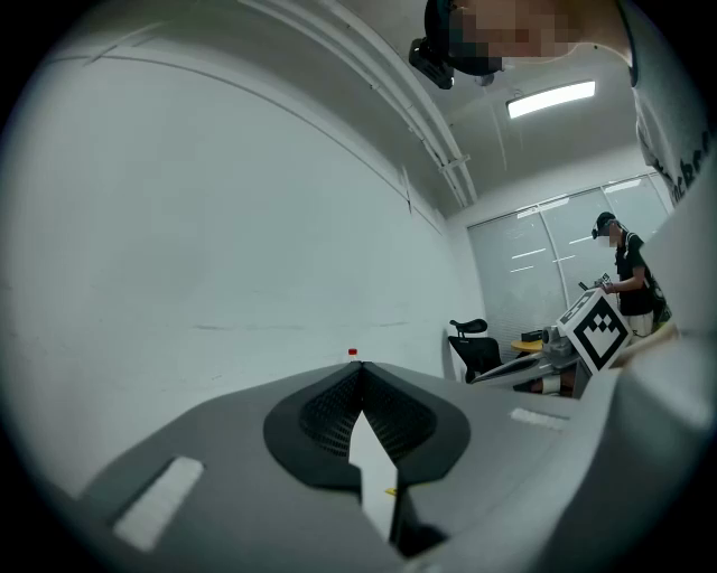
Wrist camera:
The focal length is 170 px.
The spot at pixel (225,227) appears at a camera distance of 408 mm.
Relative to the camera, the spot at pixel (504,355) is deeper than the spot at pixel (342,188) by 825 mm.
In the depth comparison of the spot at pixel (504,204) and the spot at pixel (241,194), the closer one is the spot at pixel (241,194).
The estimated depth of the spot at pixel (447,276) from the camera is 1760 mm.
